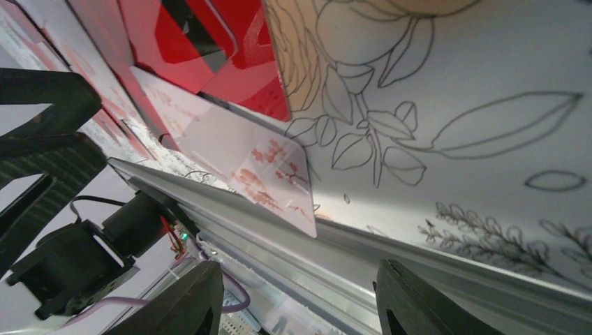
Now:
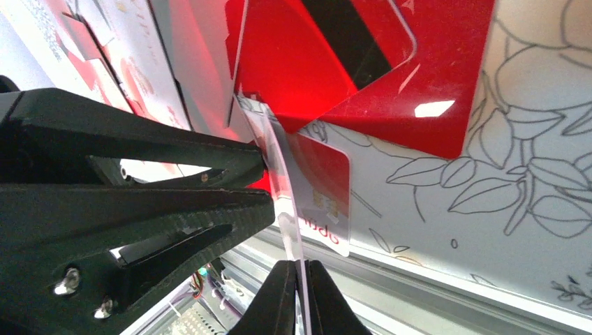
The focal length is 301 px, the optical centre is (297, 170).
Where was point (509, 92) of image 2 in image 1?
[331, 48]
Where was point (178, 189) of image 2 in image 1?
moved
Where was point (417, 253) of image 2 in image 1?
[326, 210]
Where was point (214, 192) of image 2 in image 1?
moved
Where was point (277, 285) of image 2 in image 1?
on the gripper
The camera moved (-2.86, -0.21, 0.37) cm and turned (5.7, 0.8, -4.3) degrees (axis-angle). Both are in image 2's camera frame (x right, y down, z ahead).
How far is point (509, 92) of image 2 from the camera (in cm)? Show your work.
Same point in image 1: (331, 48)
Lens distortion: small
Corrected for the turn = (331, 48) rotated by (-5.7, -0.8, 4.3) degrees = (333, 84)
Shift in x = 333 − 509 = -176 px
Pixels from centre = 333 − 297 = 36 px
Depth = (focal length × move right − pixels from centre × move ahead) / shift = (301 × (-2.86) − 36 × 0.37) / (-176) = (-860.86 − 13.32) / (-176) = -874.18 / (-176) = 5.0 cm
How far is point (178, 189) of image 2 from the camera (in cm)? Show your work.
Same point in image 1: it moved, so can't triangulate
Estimated depth ≈ 8.8 cm
